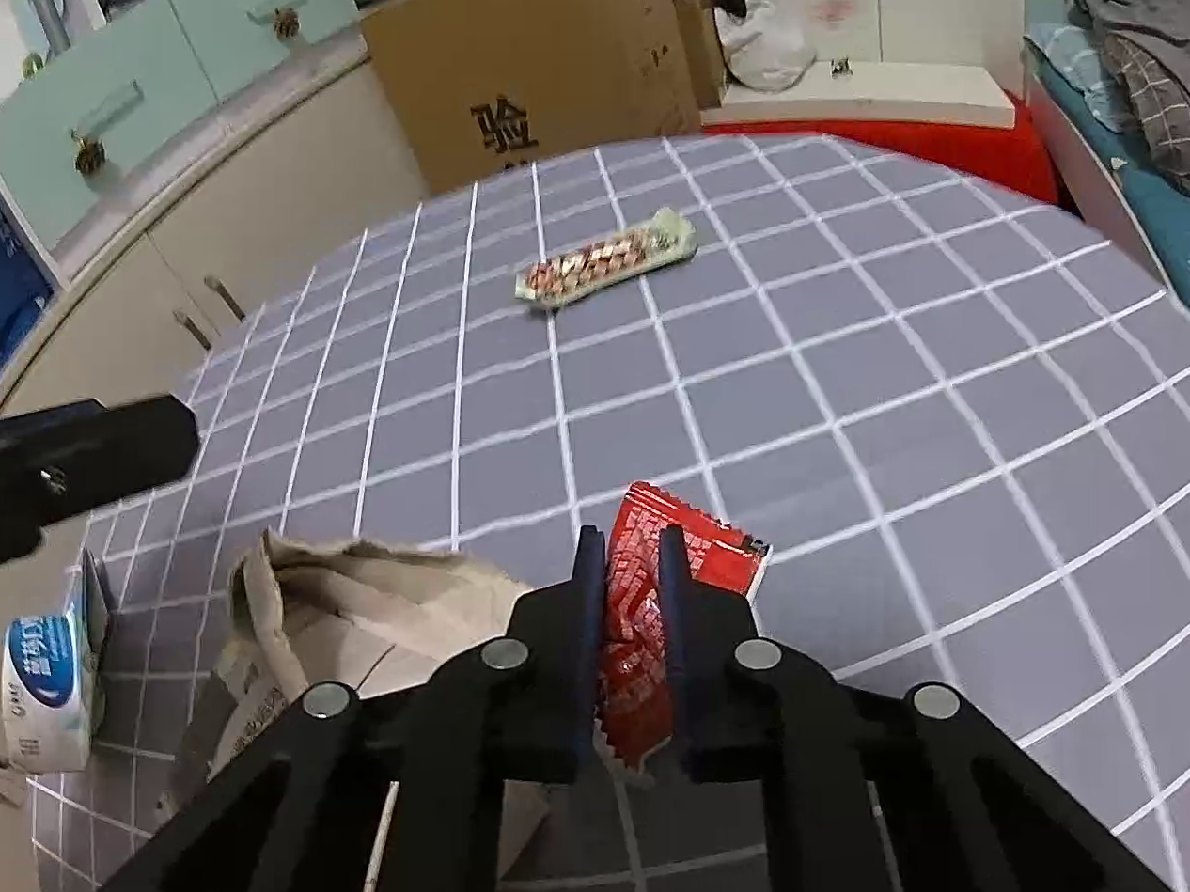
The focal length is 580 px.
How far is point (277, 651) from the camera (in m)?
0.113
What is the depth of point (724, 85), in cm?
115.0
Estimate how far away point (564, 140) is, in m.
0.873
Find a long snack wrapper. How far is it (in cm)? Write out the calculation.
Location: (604, 260)
Opposite edges: (522, 301), (694, 225)
Size in pixels = sqrt((694 - 522)^2 + (301 - 225)^2) = 188 px
Physical size: about 7.5 cm
Distance = focal length * physical size / size in pixels = 580 * 7.5 / 188 = 23.1 cm
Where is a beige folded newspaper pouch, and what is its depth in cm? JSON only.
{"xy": [363, 618], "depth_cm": 13.8}
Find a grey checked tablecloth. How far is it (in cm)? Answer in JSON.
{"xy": [909, 383], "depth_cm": 16.0}
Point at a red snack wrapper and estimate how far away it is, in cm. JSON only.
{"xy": [640, 618], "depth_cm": 11.4}
